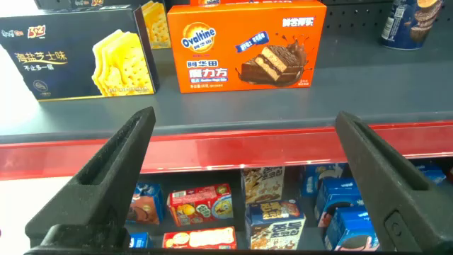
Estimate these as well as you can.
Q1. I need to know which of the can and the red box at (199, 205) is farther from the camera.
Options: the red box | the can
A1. the red box

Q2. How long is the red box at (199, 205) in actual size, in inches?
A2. 5 inches

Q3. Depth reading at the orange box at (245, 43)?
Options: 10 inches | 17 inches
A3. 10 inches

